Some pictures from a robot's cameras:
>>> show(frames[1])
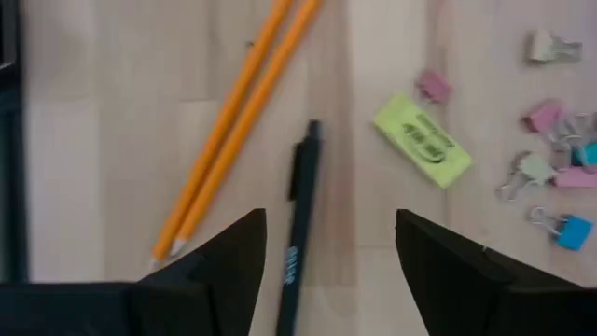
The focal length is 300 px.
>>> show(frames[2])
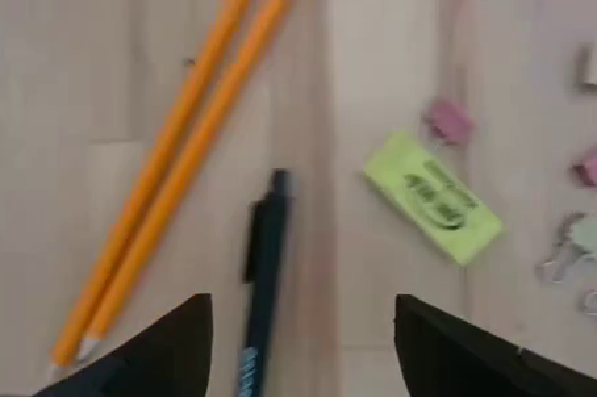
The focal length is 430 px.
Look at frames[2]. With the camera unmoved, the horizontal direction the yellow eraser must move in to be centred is left.
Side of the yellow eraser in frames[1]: right.
